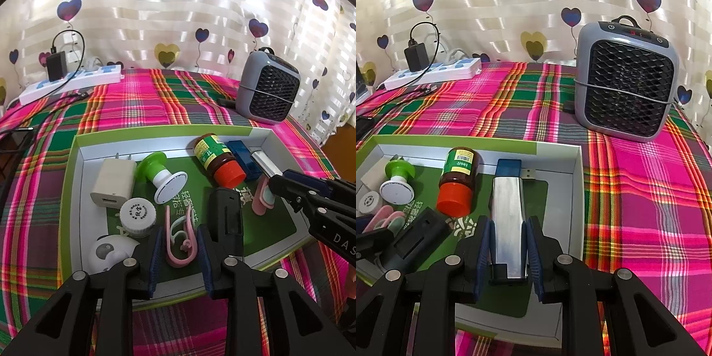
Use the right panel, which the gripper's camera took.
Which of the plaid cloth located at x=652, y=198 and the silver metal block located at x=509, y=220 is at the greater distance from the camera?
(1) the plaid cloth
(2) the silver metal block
1
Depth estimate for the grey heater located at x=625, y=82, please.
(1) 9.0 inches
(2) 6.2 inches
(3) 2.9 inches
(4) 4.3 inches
2
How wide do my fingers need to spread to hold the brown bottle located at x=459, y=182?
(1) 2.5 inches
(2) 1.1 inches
2
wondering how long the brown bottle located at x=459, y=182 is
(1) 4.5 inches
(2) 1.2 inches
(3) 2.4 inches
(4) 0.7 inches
3
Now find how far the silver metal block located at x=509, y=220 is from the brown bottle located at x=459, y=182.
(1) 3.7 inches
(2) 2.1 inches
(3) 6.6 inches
2
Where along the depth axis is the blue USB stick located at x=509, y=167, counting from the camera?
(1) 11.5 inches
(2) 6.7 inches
2
